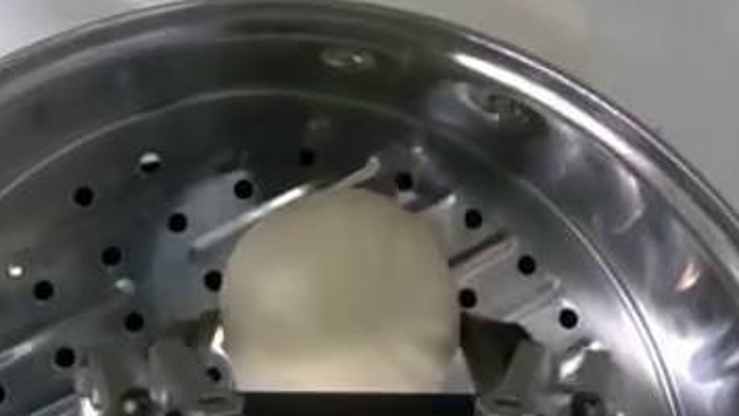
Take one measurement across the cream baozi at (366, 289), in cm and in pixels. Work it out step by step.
Actual size ≈ 8.0 cm
Edge pixels: (220, 289), (456, 289)
Size in pixels = 456 - 220 = 236 px
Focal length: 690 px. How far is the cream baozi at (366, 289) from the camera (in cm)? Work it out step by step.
Distance from the camera = focal length * actual size / size in pixels = 690 * 8.0 / 236 = 23.4 cm
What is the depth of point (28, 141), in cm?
21.0
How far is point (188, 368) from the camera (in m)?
0.167
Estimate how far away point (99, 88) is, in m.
0.194
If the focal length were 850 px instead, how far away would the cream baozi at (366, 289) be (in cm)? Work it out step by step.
Distance from the camera = focal length * actual size / size in pixels = 850 * 8.0 / 236 = 28.8 cm
